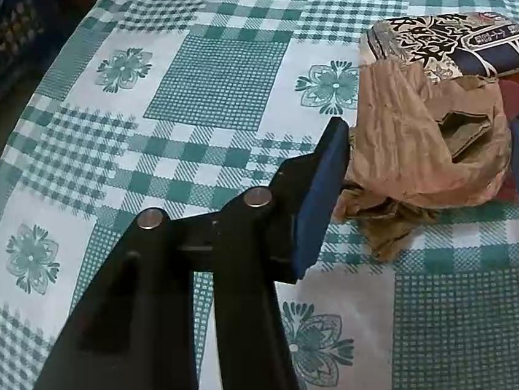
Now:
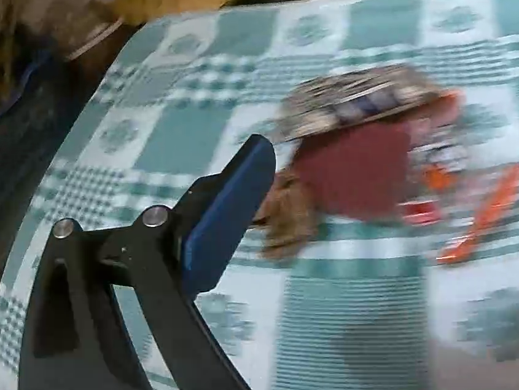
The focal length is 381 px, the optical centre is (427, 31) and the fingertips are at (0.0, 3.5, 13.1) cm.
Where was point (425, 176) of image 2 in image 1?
out of view
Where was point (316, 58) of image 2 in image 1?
out of view
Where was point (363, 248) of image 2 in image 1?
[487, 232]
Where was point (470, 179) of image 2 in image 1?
out of view
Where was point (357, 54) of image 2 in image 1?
out of view
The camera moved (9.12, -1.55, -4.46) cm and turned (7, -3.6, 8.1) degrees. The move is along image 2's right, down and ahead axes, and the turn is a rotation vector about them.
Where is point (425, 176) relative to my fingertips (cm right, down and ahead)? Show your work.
Match in image 1: out of view, so can't triangulate
Estimated depth ≈ 21.3 cm
Right of the camera ≈ -0.1 cm
Down from the camera ≈ 8.5 cm
Offset = (right, down, depth) - fingertips = (-0.1, 8.5, 21.3) - (0.0, 3.5, 13.1) = (-0.1, 5.0, 8.2) cm
Between the fingers? no
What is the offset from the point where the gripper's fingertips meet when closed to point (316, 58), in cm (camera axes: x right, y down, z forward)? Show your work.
Match in image 1: out of view, so can't triangulate
Estimated depth ≈ 35.8 cm
Right of the camera ≈ -10.8 cm
Down from the camera ≈ 2.6 cm
Offset = (right, down, depth) - fingertips = (-10.8, 2.6, 35.8) - (0.0, 3.5, 13.1) = (-10.8, -0.9, 22.7) cm
Between the fingers? no
